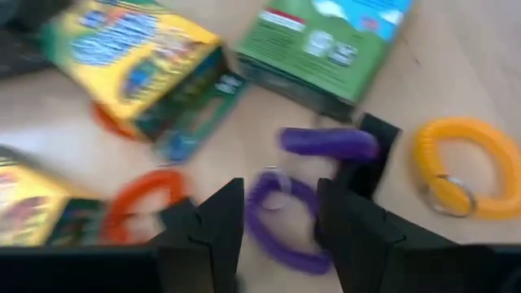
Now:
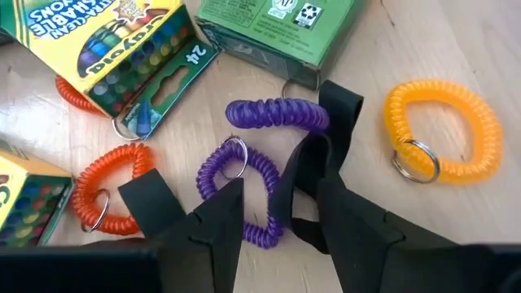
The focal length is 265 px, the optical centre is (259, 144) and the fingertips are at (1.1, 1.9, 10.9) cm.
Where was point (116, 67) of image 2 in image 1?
[158, 95]
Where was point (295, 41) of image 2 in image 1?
[331, 77]
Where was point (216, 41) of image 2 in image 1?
[252, 73]
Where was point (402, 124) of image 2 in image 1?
[434, 159]
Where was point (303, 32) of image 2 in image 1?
[339, 70]
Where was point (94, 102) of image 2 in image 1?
[136, 128]
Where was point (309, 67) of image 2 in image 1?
[345, 102]
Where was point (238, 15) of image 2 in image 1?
[277, 52]
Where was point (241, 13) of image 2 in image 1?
[280, 50]
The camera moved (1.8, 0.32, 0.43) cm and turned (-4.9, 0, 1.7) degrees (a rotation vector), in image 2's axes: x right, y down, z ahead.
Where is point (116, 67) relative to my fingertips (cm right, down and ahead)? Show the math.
Match in image 1: (158, 95)
Lens distortion: small
Without the rotation = (158, 95) rotated by (4.9, 0, -1.7) degrees = (154, 74)
Shift in x = 154 - 116 = 38 px
Pixels from centre = 154 - 259 = -105 px
Depth = (focal length · move right - pixels from centre · move ahead) / shift = (265 · 1.8 - (-105) · 0.43) / 38 = (477 - (-45.15)) / 38 = 522.15 / 38 = 13.7 cm
Right of the camera = (x - centre x) · depth / focal length = (116 - 259) · 13.7 / 265 = -7.4 cm
Down from the camera = (y - centre y) · depth / focal length = (67 - 144) · 13.7 / 265 = -4.0 cm
Offset = (right, down, depth) - fingertips = (-7.4, -4.0, 13.7) - (1.1, 1.9, 10.9) = (-8.5, -5.9, 2.8) cm
Between the fingers? no
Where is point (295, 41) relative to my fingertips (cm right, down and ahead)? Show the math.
Match in image 1: (331, 77)
Lens distortion: small
Without the rotation = (331, 77) rotated by (4.9, 0, -1.7) degrees = (330, 50)
Shift in x = 330 - 295 = 35 px
Pixels from centre = 330 - 259 = 71 px
Depth = (focal length · move right - pixels from centre · move ahead) / shift = (265 · 1.8 - 71 · 0.43) / 35 = (477 - 30.53) / 35 = 446.47 / 35 = 12.8 cm
Right of the camera = (x - centre x) · depth / focal length = (295 - 259) · 12.8 / 265 = 1.7 cm
Down from the camera = (y - centre y) · depth / focal length = (41 - 144) · 12.8 / 265 = -5.0 cm
Offset = (right, down, depth) - fingertips = (1.7, -5.0, 12.8) - (1.1, 1.9, 10.9) = (0.6, -6.9, 1.9) cm
Between the fingers? no
